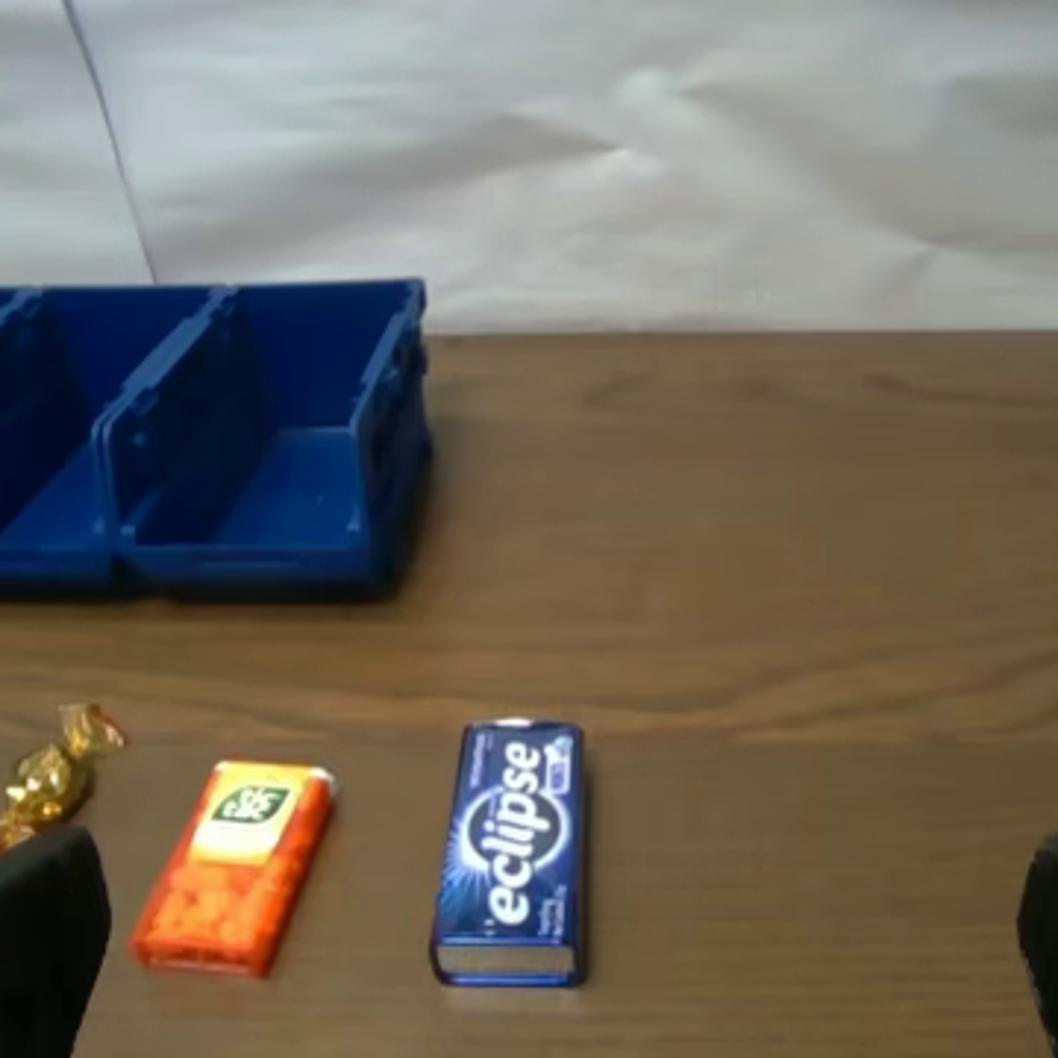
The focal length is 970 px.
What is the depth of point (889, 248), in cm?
57.1
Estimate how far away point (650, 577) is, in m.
0.41
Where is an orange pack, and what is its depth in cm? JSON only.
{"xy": [242, 862], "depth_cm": 27.6}
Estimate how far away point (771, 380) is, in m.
0.55
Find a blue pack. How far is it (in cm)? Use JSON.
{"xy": [512, 847], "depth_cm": 26.7}
